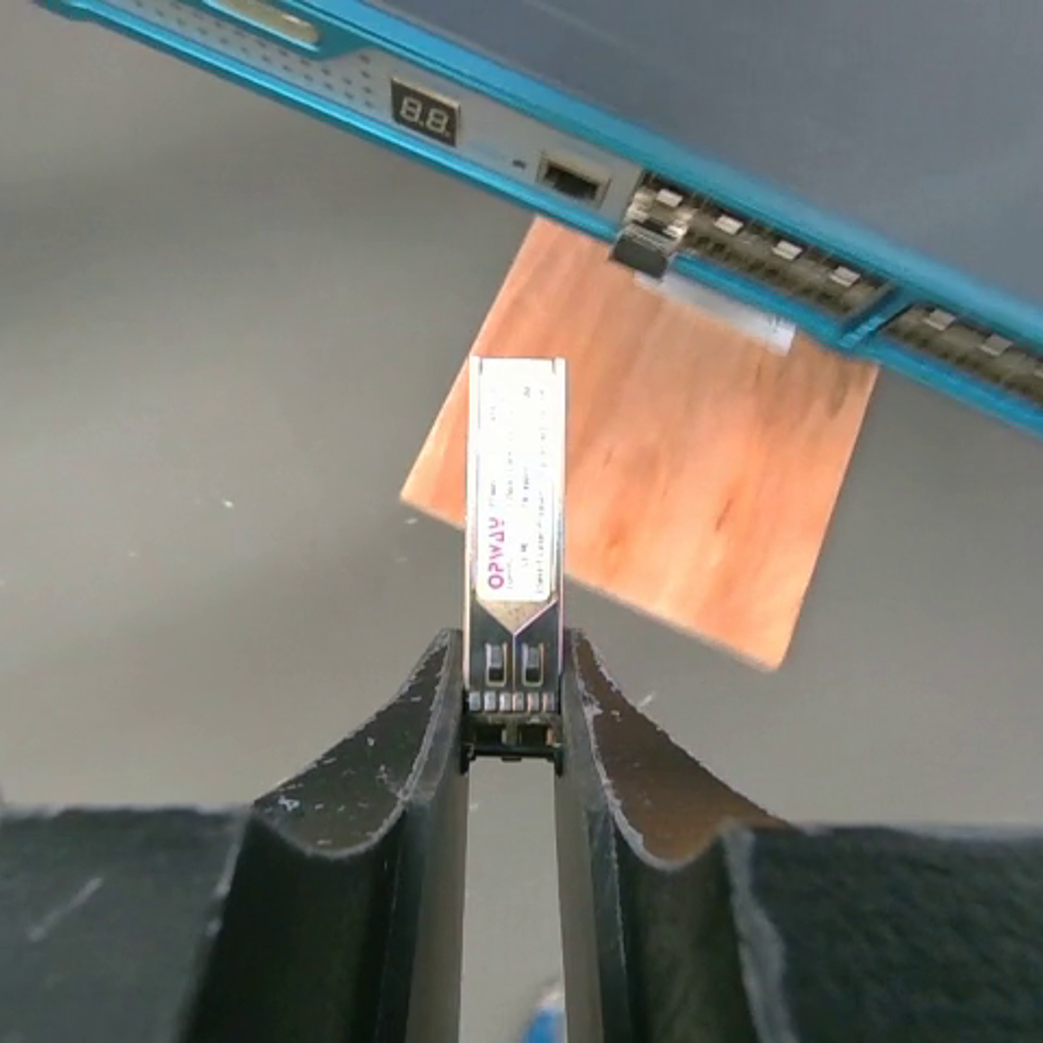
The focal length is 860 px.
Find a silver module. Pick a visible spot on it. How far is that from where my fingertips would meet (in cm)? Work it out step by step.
Where the fingertips would meet: at (517, 644), depth ≈ 14.9 cm
Silver module: at (518, 435), depth ≈ 12.0 cm
Forward = object depth - fingertip depth = 12.0 - 14.9 = -2.9 cm
Right of the fingertips ≈ 0.1 cm
Down from the fingertips ≈ -3.3 cm
Distance = √(forward² + right² + down²) = √((-2.9)² + 0.1² + (-3.3)²) = 4.4 cm
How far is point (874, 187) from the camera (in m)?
0.172
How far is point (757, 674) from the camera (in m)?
0.462
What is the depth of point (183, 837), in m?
0.034
